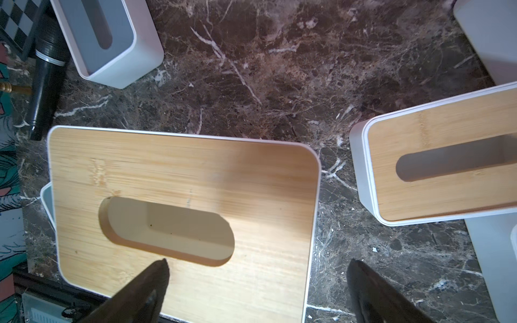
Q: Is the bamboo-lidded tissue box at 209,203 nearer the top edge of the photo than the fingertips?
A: yes
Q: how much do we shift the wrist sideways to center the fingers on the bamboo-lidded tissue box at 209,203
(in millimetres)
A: left: 32
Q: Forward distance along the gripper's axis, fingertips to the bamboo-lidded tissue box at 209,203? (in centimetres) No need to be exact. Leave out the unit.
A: 3
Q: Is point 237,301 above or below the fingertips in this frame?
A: below
